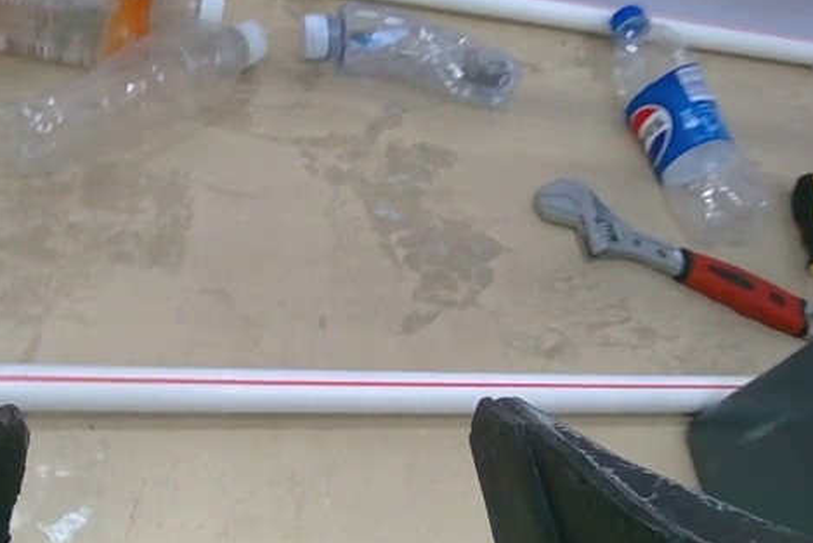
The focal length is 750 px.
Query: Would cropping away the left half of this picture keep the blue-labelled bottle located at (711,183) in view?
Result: Yes.
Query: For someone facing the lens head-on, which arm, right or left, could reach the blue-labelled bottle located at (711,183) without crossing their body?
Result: Left.
